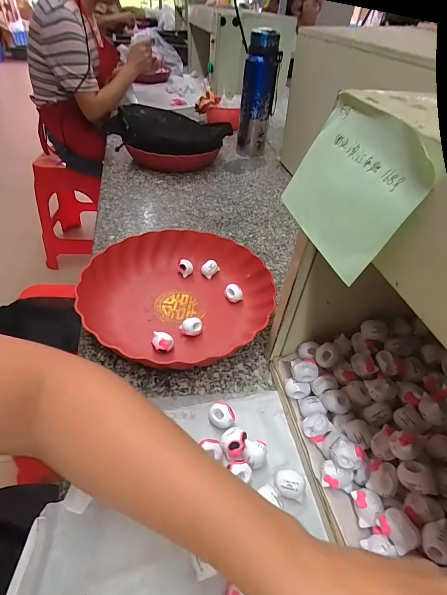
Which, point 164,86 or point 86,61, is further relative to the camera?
point 164,86

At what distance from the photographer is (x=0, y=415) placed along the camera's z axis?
0.666 feet

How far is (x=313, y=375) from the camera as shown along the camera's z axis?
31.7 cm

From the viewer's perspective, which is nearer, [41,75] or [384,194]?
[384,194]

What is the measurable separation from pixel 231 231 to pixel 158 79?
1290mm

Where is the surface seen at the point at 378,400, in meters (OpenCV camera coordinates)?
(0.141, 0.094, 0.292)

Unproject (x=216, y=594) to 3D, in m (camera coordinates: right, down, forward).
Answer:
(-0.005, 0.210, 0.226)

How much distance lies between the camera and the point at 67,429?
212 mm

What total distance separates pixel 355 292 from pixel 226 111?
1.01 metres

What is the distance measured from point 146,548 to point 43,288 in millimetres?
732

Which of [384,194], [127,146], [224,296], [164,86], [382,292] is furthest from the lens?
[164,86]

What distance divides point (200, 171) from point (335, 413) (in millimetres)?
684

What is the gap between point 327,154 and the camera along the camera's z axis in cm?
20.2

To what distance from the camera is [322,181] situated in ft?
0.67

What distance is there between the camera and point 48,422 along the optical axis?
211mm

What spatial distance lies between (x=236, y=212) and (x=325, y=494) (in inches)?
20.74

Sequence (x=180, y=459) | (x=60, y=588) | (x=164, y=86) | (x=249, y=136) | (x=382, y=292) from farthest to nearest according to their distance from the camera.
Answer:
(x=164, y=86) > (x=249, y=136) > (x=382, y=292) > (x=60, y=588) > (x=180, y=459)

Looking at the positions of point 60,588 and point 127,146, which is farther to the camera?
point 127,146

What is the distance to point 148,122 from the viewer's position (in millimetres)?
819

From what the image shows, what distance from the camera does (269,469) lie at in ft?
0.96

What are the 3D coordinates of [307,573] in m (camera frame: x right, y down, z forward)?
(0.039, 0.129, 0.149)

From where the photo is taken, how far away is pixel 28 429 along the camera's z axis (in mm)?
206

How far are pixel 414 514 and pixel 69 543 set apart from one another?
260 mm
